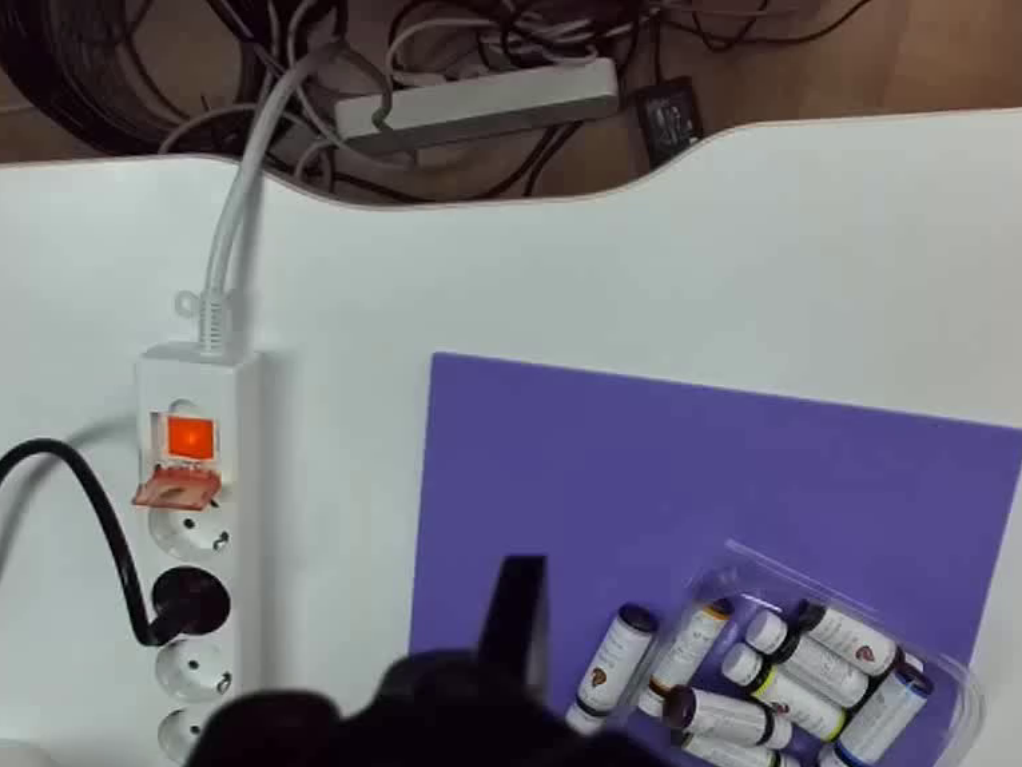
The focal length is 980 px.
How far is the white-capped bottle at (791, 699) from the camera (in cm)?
56.1
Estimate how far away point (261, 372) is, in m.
0.503
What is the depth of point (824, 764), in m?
0.566
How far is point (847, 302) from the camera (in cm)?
50.8
